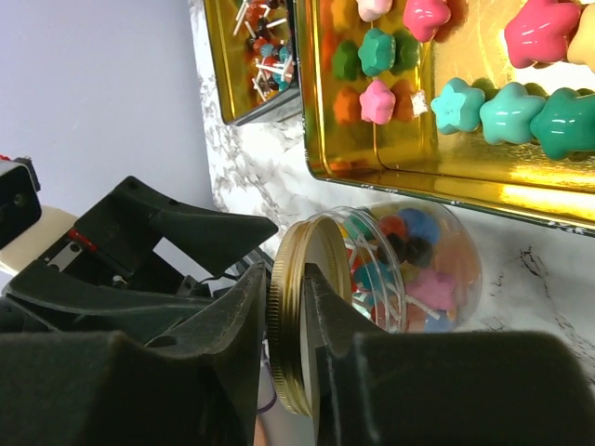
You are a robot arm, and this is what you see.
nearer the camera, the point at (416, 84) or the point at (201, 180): The point at (416, 84)
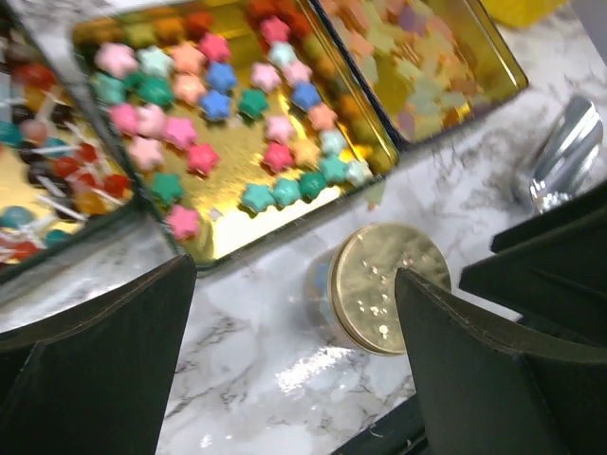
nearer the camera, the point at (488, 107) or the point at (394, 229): The point at (394, 229)
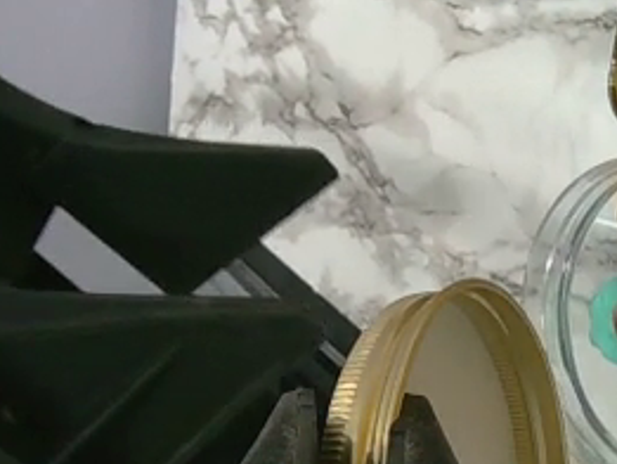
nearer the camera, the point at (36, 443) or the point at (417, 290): The point at (36, 443)
